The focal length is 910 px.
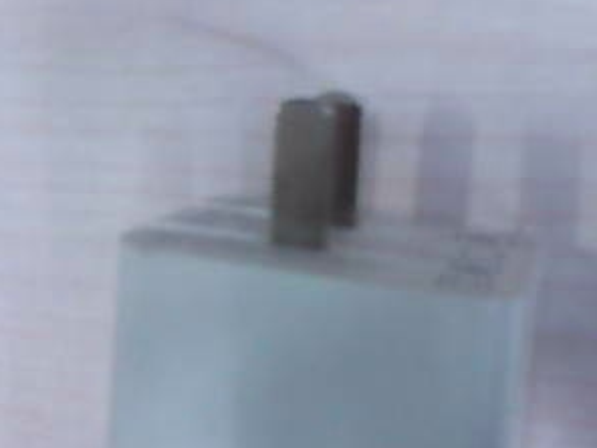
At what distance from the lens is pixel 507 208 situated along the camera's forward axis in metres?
0.119

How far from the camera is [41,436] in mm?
154

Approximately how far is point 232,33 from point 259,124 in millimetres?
13

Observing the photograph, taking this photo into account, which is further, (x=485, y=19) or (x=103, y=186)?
(x=103, y=186)

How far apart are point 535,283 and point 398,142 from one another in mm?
26

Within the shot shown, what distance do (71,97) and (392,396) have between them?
76 millimetres

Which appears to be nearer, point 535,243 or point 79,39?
point 535,243

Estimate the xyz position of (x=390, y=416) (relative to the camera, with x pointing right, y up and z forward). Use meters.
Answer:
(0.009, -0.019, 0.091)

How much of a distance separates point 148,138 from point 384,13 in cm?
4.1

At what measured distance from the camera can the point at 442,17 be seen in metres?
0.118

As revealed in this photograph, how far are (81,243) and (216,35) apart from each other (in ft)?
0.129

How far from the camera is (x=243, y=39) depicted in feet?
0.424

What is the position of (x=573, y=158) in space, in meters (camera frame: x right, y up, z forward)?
(0.035, 0.008, 0.115)

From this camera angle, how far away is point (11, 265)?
15.1 centimetres

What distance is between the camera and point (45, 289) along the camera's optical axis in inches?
5.87

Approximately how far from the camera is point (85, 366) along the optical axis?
149 millimetres

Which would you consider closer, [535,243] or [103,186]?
[535,243]

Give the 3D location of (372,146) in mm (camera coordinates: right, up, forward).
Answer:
(10, 11, 125)

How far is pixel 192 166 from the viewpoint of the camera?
0.445ft

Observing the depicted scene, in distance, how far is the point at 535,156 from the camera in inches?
4.59

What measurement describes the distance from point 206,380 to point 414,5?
57mm
